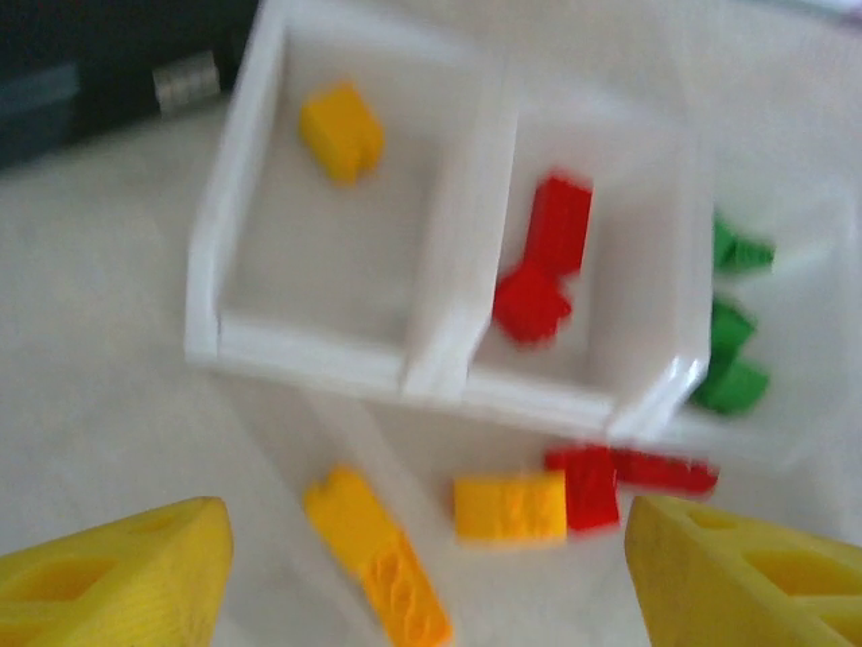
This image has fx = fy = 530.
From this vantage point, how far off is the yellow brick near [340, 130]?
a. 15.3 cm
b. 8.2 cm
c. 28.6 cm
c
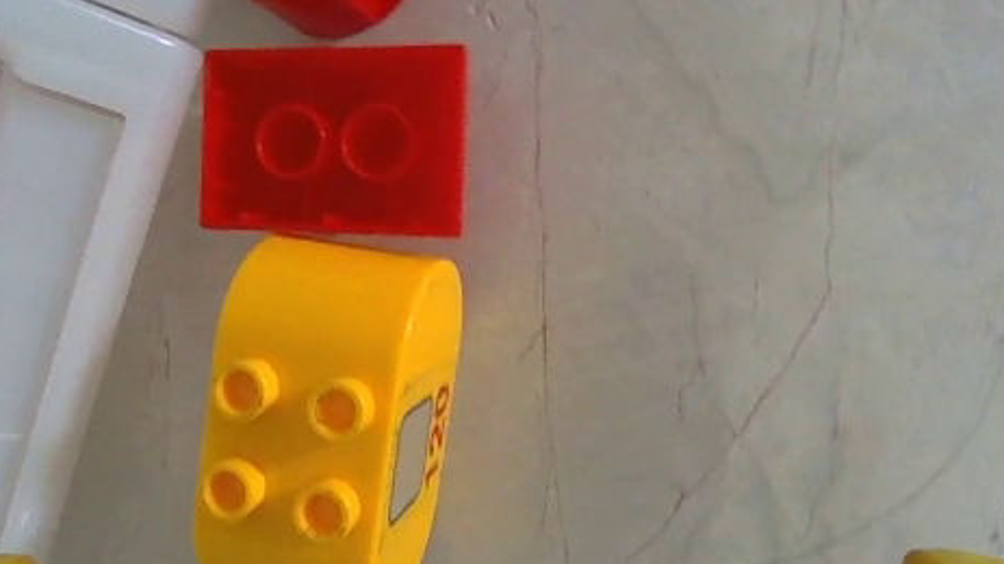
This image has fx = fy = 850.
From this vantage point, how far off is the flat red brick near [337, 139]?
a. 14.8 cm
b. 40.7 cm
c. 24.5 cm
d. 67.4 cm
a
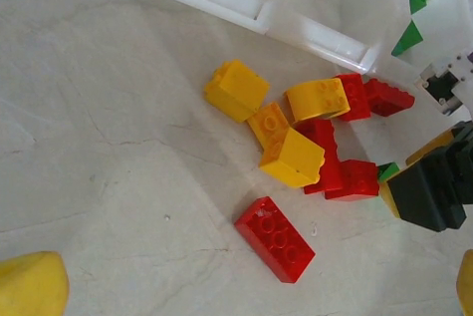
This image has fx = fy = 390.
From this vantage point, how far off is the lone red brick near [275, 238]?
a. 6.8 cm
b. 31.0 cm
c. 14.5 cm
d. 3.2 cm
b
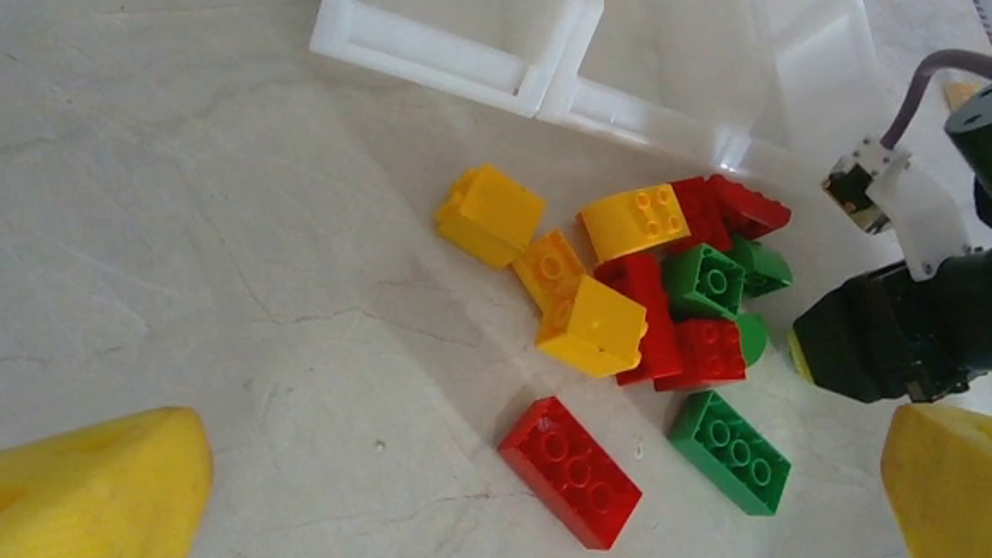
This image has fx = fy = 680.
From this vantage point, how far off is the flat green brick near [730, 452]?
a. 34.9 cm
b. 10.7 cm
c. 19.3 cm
a
